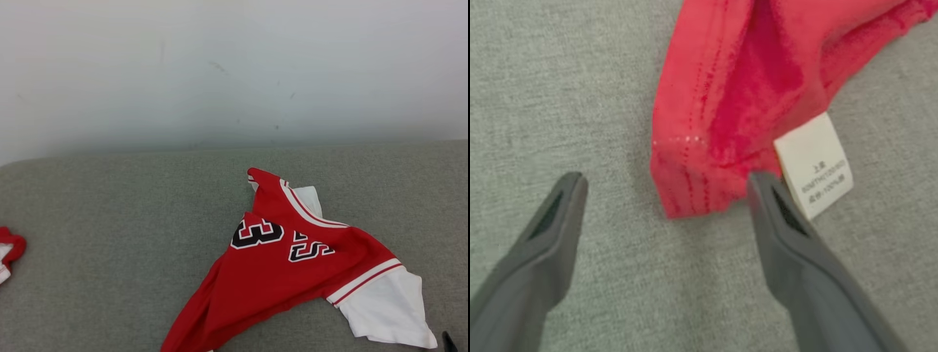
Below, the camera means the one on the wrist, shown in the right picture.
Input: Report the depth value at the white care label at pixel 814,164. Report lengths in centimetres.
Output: Its depth is about 14.7 cm.
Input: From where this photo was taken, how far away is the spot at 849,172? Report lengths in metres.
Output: It's 0.157 m away.
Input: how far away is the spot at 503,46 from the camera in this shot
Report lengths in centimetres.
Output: Roughly 15.0 cm.
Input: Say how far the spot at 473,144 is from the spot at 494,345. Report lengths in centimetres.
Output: Around 8.9 cm.
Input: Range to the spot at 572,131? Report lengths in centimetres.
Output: Estimated at 13.9 cm.
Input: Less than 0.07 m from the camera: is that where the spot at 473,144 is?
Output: No.
